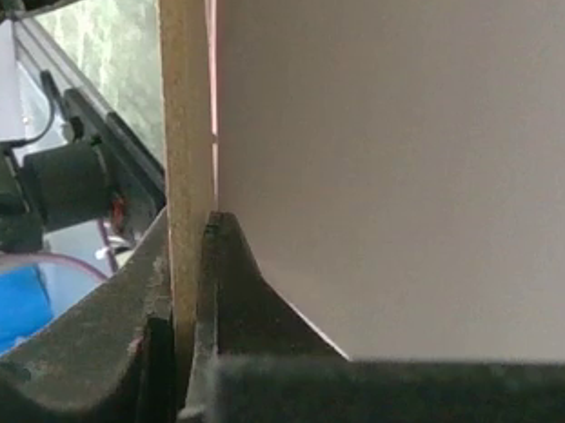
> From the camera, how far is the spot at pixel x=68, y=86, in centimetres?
69.0 centimetres
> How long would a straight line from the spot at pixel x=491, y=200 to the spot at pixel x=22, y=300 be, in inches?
34.6 inches
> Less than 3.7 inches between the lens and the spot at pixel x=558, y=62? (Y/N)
N
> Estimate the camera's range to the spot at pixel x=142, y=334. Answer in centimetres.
8.5 centimetres
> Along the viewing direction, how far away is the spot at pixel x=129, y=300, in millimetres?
97 millimetres
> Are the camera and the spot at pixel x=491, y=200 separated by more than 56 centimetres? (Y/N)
N
